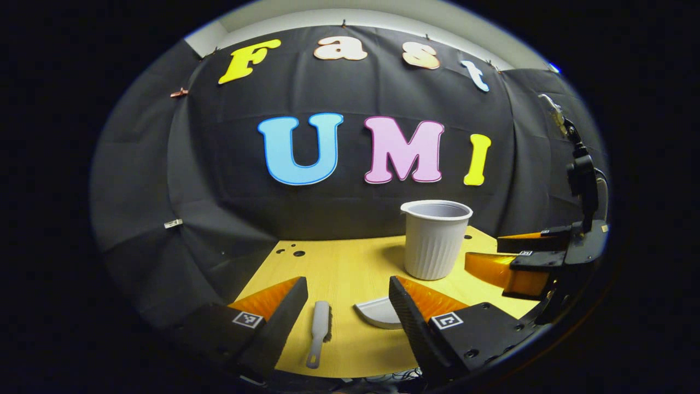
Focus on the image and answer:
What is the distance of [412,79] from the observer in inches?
14.78

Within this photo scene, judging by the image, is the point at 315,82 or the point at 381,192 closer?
the point at 315,82

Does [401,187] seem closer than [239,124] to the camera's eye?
No

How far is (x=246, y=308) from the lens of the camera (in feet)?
0.233

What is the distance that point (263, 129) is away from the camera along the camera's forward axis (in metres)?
0.376

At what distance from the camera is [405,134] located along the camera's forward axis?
43.8 cm

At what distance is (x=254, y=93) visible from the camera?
1.095 ft

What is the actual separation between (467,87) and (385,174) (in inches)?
20.50

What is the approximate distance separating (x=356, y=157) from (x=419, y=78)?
35.9 centimetres

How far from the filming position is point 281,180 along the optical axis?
1.421ft

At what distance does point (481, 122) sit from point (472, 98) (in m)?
0.109

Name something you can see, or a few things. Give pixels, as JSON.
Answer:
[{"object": "dustpan", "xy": [378, 311]}, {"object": "upright garbage bin", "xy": [435, 240]}, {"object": "wooden desktop", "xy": [350, 262]}, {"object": "small broom", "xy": [319, 330]}]

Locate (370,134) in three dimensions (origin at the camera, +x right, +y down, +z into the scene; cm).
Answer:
(5.6, -19.5, 43.0)

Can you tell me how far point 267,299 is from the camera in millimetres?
87

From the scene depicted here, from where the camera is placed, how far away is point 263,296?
90mm

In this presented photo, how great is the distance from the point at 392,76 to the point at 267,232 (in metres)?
0.645

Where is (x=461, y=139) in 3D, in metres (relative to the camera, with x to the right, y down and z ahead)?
(0.370, -0.228, 0.460)

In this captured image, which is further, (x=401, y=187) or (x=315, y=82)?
(x=401, y=187)
